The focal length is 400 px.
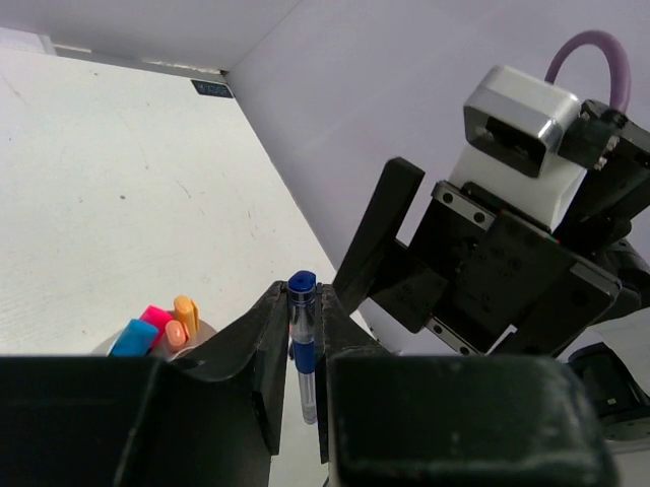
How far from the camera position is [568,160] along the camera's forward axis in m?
0.176

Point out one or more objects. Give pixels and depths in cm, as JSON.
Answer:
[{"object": "blue pen", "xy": [302, 355], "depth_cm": 16.7}]

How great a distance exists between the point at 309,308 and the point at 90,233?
0.412 m

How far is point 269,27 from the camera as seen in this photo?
827 mm

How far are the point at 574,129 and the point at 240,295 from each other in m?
0.507

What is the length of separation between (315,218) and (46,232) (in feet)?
1.818

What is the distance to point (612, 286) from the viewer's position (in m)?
0.171

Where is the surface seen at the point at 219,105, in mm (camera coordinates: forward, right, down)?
(794, -195, -284)

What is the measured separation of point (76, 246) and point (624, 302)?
1.672ft

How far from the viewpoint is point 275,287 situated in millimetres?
136

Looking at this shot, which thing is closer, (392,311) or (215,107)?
(392,311)

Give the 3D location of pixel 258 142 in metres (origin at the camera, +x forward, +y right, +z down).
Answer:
(0.847, -0.125, -0.223)

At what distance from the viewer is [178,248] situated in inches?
21.74

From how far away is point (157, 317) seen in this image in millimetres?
350

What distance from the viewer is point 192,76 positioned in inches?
30.80

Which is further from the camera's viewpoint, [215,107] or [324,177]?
[324,177]

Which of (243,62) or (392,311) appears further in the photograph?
(243,62)

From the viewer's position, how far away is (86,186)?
483 millimetres
